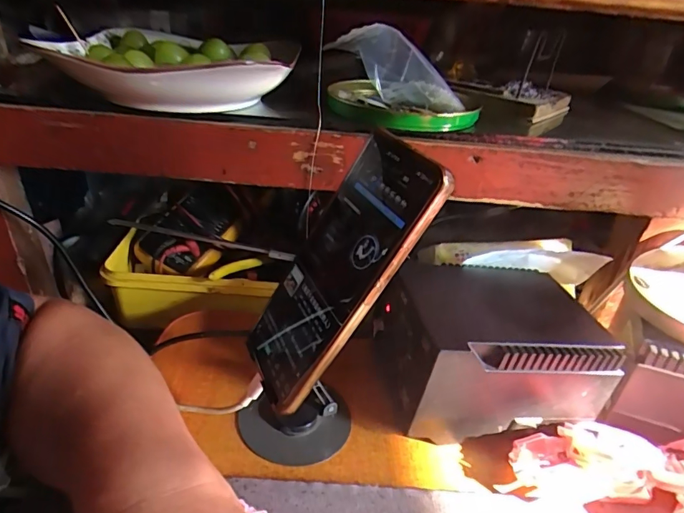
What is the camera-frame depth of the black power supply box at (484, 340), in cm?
34.7
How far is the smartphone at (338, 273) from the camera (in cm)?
26.3
